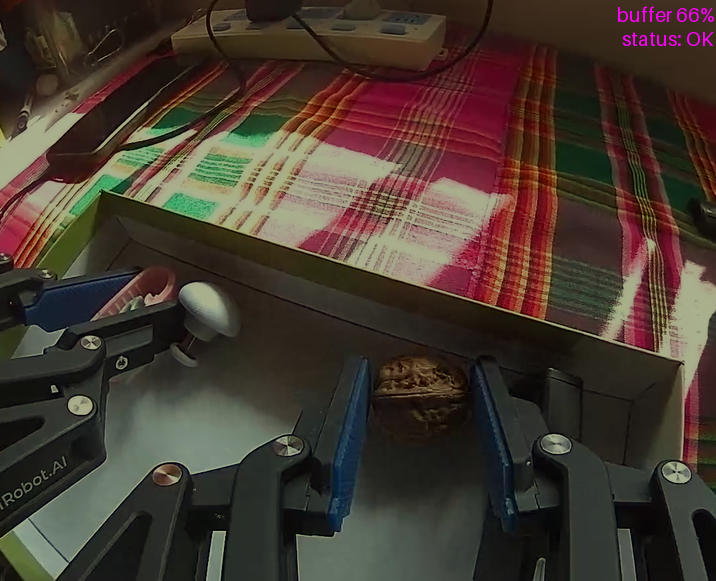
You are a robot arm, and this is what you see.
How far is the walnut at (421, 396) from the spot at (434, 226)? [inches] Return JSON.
{"estimate_in": 3.6}
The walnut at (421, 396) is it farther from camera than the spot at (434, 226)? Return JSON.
{"estimate": false}
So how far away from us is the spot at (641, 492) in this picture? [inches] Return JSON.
{"estimate_in": 2.4}
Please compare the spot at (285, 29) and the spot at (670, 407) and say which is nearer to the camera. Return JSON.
{"estimate": "spot at (670, 407)"}
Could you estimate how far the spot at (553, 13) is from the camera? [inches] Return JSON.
{"estimate_in": 11.0}
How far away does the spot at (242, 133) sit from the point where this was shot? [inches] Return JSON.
{"estimate_in": 9.1}
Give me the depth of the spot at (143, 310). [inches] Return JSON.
{"estimate_in": 5.1}
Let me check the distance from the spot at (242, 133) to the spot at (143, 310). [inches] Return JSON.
{"estimate_in": 5.7}
